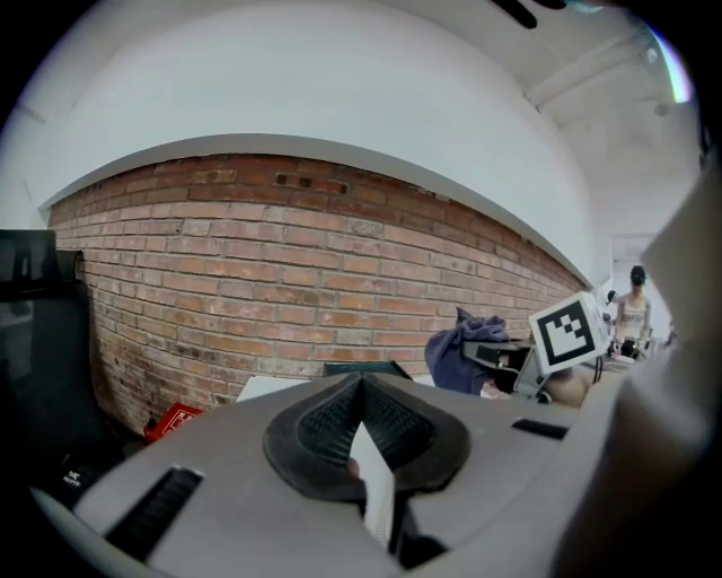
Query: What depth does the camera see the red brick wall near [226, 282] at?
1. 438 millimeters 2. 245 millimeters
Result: 1
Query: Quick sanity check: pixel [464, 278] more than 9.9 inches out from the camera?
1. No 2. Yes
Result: 2
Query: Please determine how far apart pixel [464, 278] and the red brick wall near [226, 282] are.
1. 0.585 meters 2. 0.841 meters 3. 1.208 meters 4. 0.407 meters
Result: 2
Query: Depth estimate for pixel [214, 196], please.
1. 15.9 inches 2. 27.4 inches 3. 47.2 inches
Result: 1
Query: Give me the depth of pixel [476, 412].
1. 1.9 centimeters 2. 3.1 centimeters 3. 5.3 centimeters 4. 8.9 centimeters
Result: 3
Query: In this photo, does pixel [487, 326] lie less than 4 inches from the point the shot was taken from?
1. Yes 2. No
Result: 2
